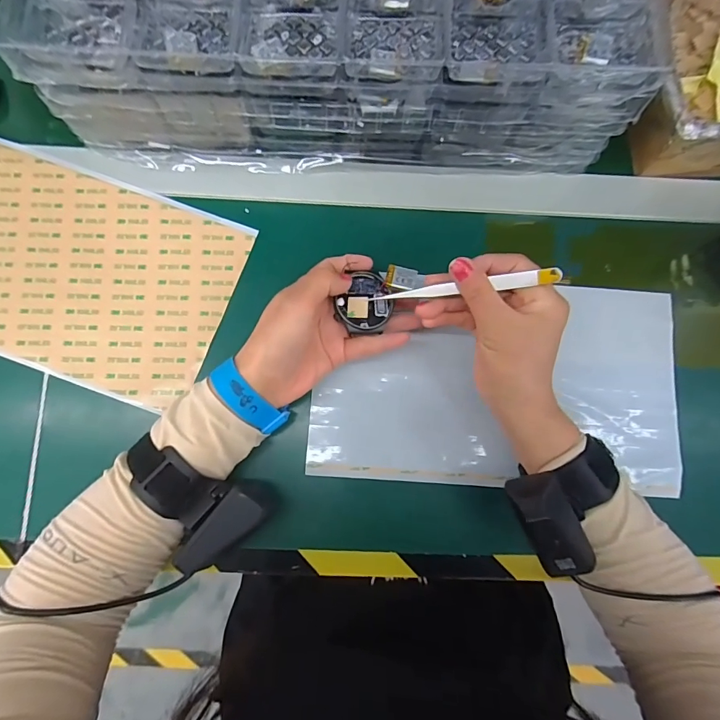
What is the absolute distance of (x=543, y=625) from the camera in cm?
47.7

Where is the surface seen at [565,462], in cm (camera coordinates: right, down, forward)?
(13.5, 6.7, 27.7)

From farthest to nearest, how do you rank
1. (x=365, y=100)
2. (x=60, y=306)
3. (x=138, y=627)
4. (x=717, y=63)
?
(x=138, y=627) → (x=717, y=63) → (x=60, y=306) → (x=365, y=100)

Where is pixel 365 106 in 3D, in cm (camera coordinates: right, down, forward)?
(0.4, -18.7, 31.3)

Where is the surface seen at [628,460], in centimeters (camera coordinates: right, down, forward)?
(21.6, 8.1, 34.0)

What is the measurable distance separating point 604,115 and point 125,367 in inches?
16.30

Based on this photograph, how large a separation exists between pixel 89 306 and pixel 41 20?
0.638 feet

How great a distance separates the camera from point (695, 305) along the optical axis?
408mm

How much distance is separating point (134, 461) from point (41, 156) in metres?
0.282

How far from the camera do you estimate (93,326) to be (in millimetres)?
343

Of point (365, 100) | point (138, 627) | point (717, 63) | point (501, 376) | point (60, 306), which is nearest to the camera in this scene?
point (501, 376)

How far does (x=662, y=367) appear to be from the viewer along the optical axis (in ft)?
1.169

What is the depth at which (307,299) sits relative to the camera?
0.275 m

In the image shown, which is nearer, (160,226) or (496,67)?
(496,67)

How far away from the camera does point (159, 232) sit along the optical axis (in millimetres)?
353

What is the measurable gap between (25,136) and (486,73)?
432 millimetres

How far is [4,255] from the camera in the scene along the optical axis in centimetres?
34.9

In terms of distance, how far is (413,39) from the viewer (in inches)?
11.66

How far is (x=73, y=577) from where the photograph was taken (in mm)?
253

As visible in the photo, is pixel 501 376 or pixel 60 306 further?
pixel 60 306

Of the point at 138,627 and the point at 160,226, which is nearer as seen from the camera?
the point at 160,226

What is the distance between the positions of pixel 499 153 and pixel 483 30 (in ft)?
0.290

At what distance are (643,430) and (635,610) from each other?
13.6 centimetres
